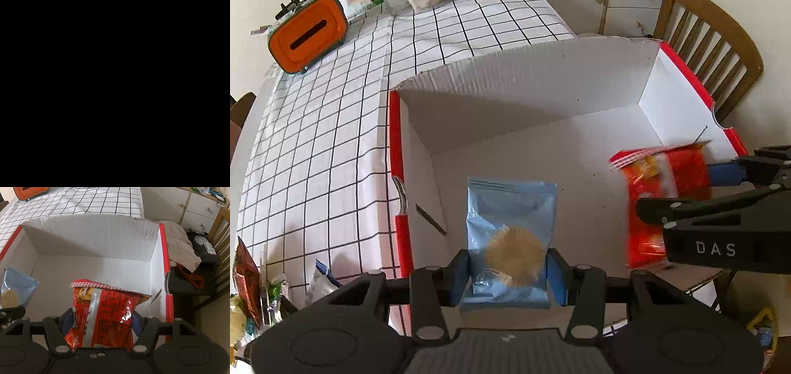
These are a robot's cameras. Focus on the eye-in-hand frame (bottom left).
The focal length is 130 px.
- Could you check if the blue packet at (16,283) is closer to the camera than 70 millimeters? Answer yes or no.
- No.
- Point (25,230) and the box at (90,234): distance?
- About 150 millimeters.
- How far apart are the red foil snack packet at (109,301) and the blue packet at (16,283) in real space, point to point?
- About 138 millimeters.
- How much deeper does point (198,293) sit in the image than the box at (90,234)?
- About 349 millimeters.
- How far from the camera would you say point (25,230) is?
- About 221 millimeters.
- Depth reading at the cabinet at (193,204)?
- About 564 millimeters.
- Identify whichever of point (86,205) and point (72,330) lies farther from the camera.
- Point (86,205).
- Out of the red foil snack packet at (109,301) and point (179,271), which is closer in?
- The red foil snack packet at (109,301).
